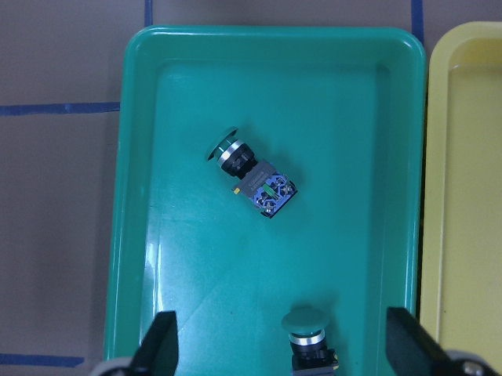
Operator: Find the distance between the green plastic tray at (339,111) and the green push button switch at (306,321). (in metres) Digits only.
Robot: 0.179
